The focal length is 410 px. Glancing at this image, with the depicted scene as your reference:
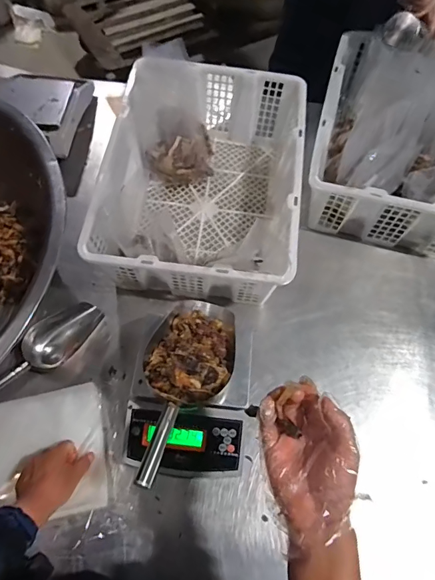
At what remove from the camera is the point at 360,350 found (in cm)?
77.3

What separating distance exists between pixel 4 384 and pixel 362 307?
2.190 feet

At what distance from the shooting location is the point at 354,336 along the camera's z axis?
2.584ft

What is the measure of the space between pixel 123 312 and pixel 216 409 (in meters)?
0.28

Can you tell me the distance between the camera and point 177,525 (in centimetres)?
63.2

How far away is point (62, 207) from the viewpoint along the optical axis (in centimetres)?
66.5

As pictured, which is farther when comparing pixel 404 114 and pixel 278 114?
pixel 278 114

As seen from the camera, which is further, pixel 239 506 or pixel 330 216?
pixel 330 216

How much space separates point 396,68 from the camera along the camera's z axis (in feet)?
2.69

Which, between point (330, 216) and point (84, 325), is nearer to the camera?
point (84, 325)

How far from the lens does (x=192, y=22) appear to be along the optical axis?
2262 mm

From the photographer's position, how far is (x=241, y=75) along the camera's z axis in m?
0.84

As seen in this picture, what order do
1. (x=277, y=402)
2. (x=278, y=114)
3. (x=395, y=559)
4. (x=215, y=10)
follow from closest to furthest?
(x=277, y=402) → (x=395, y=559) → (x=278, y=114) → (x=215, y=10)

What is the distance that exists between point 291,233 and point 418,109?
0.36 m

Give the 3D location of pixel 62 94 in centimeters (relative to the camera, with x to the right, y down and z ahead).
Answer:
(-35.0, -44.3, 93.0)

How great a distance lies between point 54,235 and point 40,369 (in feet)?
0.81

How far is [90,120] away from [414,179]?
76.2 cm

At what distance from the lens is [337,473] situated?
0.37m

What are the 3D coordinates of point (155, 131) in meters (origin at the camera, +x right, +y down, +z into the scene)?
(-0.138, -0.355, 0.920)

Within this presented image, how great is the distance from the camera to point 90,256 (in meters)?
0.66

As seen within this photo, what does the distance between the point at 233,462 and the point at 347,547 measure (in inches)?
11.22

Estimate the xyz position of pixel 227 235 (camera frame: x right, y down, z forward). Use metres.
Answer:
(0.022, -0.116, 0.870)

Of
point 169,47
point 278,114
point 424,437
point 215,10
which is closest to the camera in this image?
point 424,437
